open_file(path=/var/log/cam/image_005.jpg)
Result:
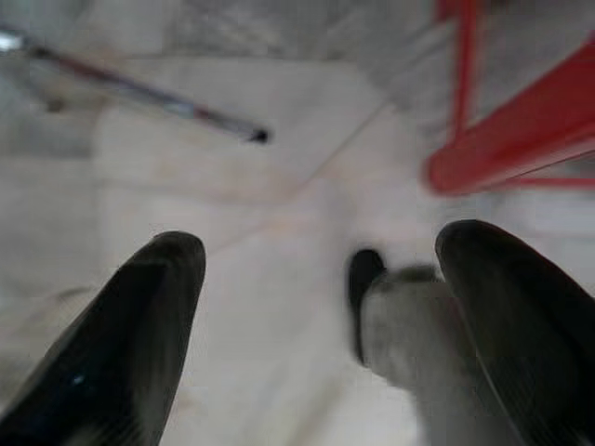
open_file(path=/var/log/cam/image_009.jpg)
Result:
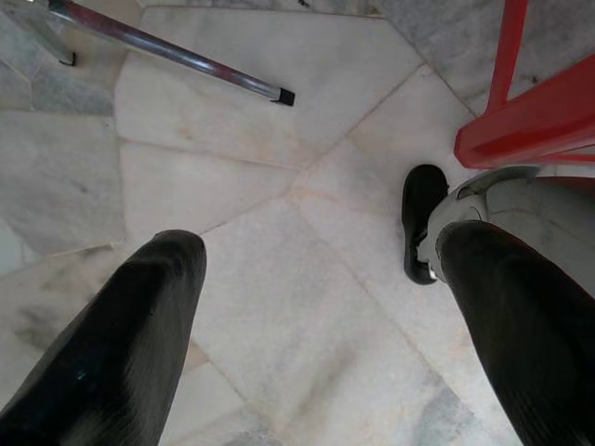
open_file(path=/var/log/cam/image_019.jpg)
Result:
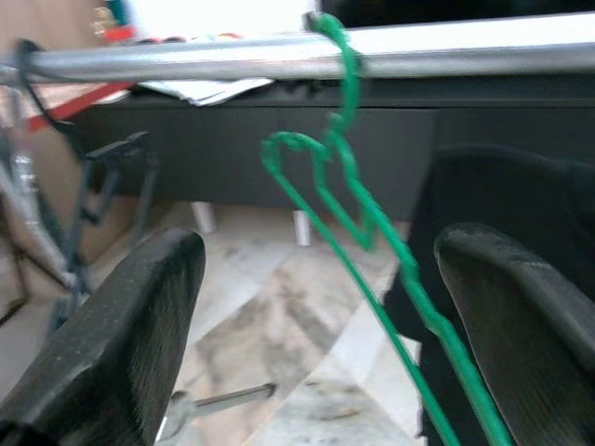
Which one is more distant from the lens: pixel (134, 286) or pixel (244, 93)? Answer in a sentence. When pixel (134, 286) and pixel (244, 93) are compared by camera distance, the farther is pixel (244, 93).
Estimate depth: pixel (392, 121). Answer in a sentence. Seen from the camera, pixel (392, 121) lies at a depth of 0.869 m.
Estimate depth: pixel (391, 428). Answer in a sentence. From the look of it, pixel (391, 428) is 0.832 m from the camera.
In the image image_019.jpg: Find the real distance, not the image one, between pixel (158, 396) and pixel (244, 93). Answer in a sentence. The vector from pixel (158, 396) to pixel (244, 93) has a length of 0.979 m.
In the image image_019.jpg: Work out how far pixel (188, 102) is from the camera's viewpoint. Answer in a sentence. Pixel (188, 102) is at a depth of 0.981 m.
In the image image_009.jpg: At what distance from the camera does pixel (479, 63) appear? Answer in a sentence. The distance between the lens and pixel (479, 63) is 0.593 m.
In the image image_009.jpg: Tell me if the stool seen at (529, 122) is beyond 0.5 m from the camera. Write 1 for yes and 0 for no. 0
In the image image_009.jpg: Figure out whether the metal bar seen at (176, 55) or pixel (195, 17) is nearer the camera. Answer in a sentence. Measured from the camera, the closer of pixel (195, 17) and the metal bar seen at (176, 55) is the metal bar seen at (176, 55).
